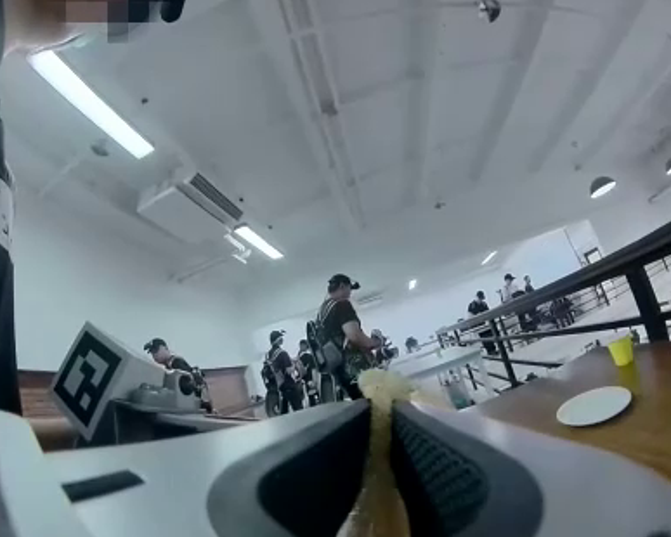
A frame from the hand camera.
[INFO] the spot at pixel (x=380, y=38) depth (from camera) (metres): 2.02
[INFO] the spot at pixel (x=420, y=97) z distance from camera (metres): 2.74
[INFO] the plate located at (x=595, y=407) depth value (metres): 0.32
